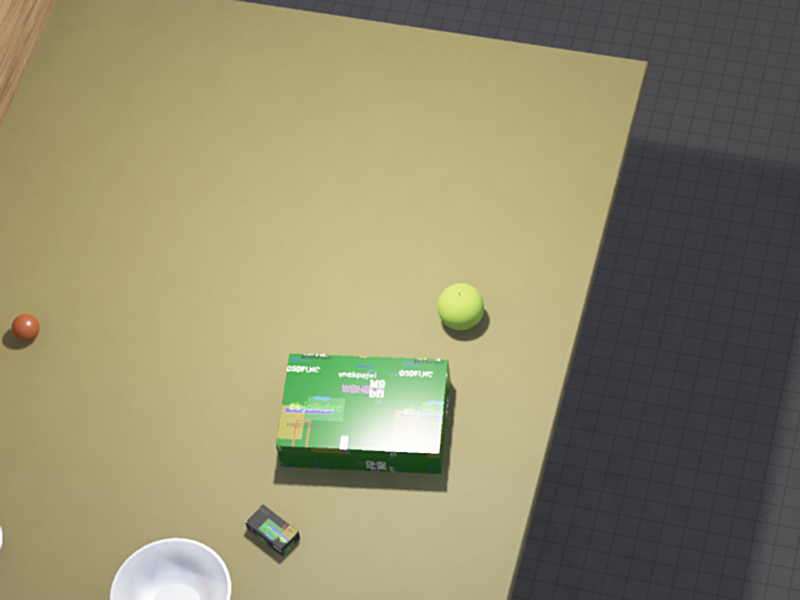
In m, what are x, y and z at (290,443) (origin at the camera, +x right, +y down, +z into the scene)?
(-0.155, 0.203, 3.130)

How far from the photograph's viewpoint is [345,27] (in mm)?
3637

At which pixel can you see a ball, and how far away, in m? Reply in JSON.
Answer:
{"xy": [25, 327], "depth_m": 3.306}

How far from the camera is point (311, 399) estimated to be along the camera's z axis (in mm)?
3168

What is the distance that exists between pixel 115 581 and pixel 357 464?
38.0cm

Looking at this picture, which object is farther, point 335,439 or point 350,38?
point 350,38

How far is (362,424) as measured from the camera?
3138 millimetres

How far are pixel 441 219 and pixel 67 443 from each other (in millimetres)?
665

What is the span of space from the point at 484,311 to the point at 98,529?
2.146 feet

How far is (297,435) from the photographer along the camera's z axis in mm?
3137

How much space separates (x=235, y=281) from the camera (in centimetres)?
337.0

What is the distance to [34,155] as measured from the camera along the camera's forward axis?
353.9 cm

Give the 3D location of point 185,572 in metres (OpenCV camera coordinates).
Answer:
(-0.299, 0.380, 3.087)

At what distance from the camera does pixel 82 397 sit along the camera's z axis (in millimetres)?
3275

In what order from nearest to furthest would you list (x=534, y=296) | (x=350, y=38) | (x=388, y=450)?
(x=388, y=450)
(x=534, y=296)
(x=350, y=38)

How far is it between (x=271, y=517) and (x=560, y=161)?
2.478ft

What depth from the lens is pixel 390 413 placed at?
3145 mm
